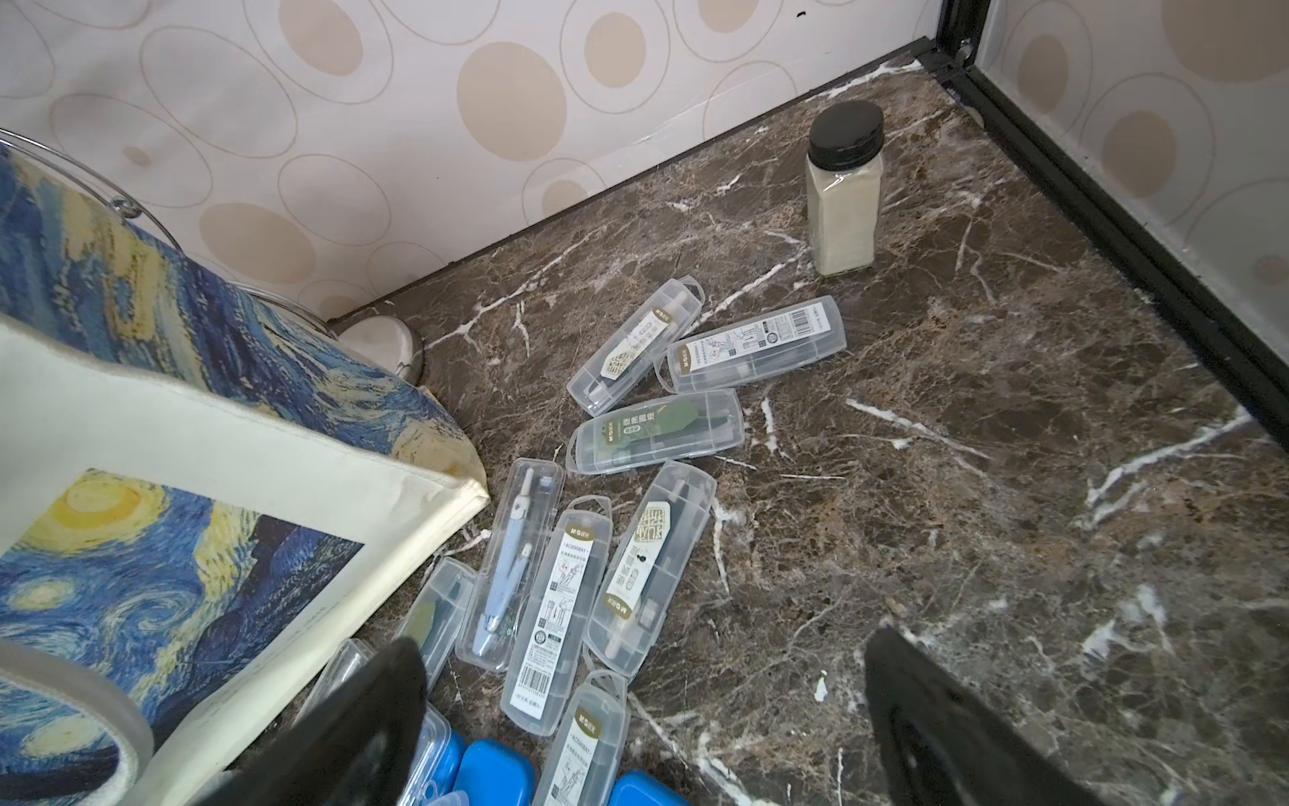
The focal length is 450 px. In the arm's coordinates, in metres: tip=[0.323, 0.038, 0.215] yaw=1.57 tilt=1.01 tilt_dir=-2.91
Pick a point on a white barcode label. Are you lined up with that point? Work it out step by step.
White barcode label: at (799, 323)
Spot straight below the gripper: (764, 666)
Gap right in the image ≈ 0.052 m
Gap up in the image ≈ 0.202 m
Image right, in the arm's axes = (cos(yaw), sin(yaw)) = (cos(1.57), sin(1.57)) = (0.001, 1.000)
Image up, in the arm's axes = (-sin(yaw), cos(yaw)) = (-1.000, 0.001)
Move = gap right × image right + gap up × image up = 0.052 × (0.001, 1.000) + 0.202 × (-1.000, 0.001) = (-0.202, 0.052) m
Goal = tip + move = (0.323, 0.038) + (-0.202, 0.052) = (0.121, 0.090) m
Length of the move = √((-0.202)² + 0.052²) = 0.209 m
Lined up (within 0.02 m)? 0.209 ≥ 0.02, so no
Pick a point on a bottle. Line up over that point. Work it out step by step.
Bottle: at (843, 158)
Spot straight below the gripper: (764, 666)
Gap right in the image ≈ 0.089 m
Gap up in the image ≈ 0.250 m
Image right, in the arm's axes = (cos(yaw), sin(yaw)) = (cos(1.57), sin(1.57)) = (0.001, 1.000)
Image up, in the arm's axes = (-sin(yaw), cos(yaw)) = (-1.000, 0.001)
Move = gap right × image right + gap up × image up = 0.089 × (0.001, 1.000) + 0.250 × (-1.000, 0.001) = (-0.250, 0.089) m
Goal = tip + move = (0.323, 0.038) + (-0.250, 0.089) = (0.073, 0.127) m
Length of the move = √((-0.250)² + 0.089²) = 0.265 m
Lined up already (within 0.02 m)? 0.265 ≥ 0.02, so no
